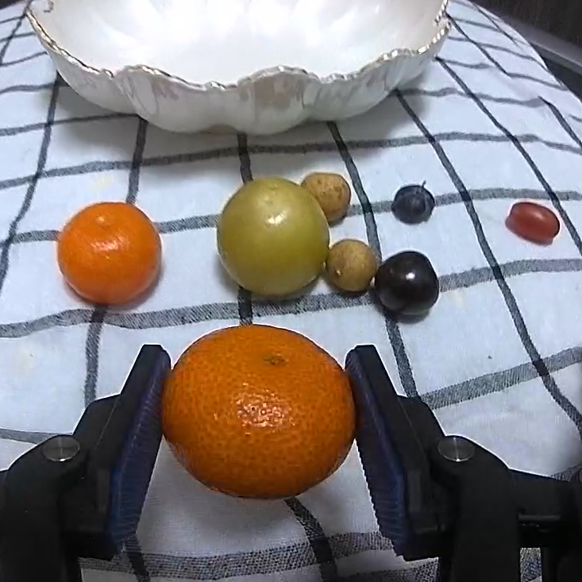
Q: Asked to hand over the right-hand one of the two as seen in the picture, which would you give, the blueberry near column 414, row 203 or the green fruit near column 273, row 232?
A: The blueberry
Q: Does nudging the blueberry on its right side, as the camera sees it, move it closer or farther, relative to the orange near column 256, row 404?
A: Closer
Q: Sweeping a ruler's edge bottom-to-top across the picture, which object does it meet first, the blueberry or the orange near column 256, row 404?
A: The orange
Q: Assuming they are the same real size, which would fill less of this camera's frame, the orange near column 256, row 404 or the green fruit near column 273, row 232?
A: The green fruit
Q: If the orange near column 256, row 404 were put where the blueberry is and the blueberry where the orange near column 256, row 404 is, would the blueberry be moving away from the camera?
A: No
